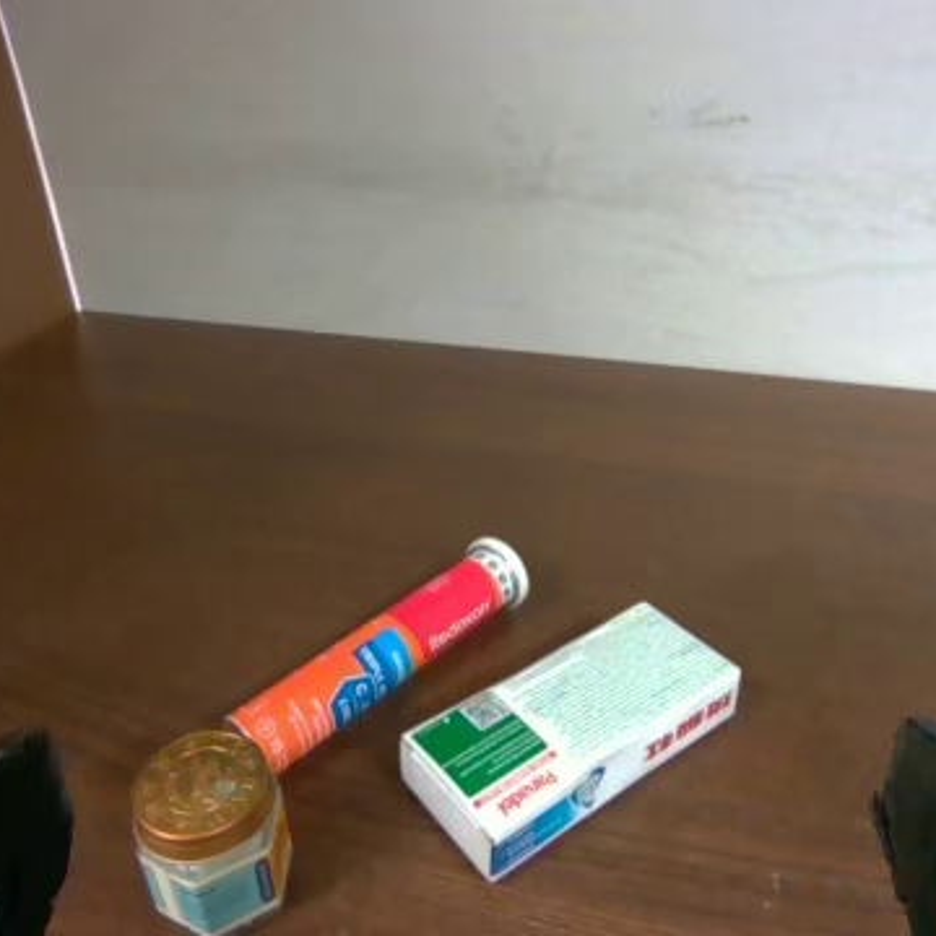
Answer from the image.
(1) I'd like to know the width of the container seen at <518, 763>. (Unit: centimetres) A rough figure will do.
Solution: approximately 5cm
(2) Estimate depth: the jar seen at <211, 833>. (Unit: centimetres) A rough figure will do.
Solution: approximately 23cm
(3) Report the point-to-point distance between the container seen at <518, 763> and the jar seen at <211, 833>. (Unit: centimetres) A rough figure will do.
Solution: approximately 10cm
